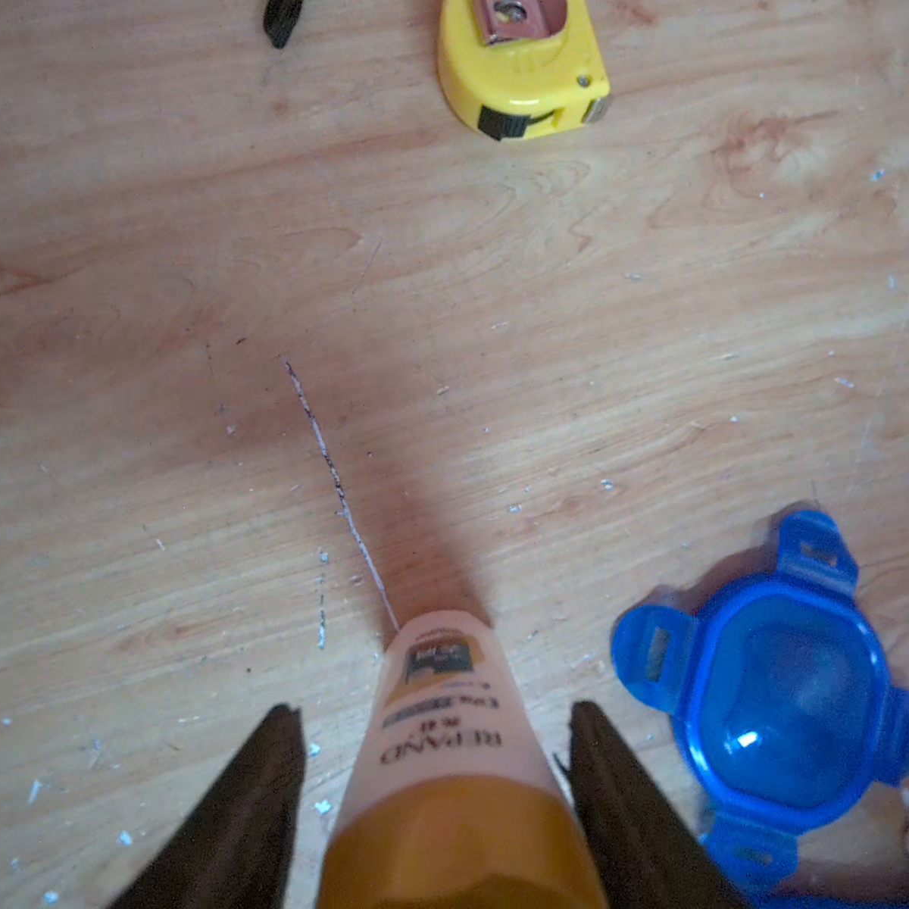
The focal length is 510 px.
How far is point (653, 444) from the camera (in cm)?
19.7
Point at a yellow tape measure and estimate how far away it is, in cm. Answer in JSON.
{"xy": [526, 72], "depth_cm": 17.9}
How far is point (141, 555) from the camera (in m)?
0.175
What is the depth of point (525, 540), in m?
0.189
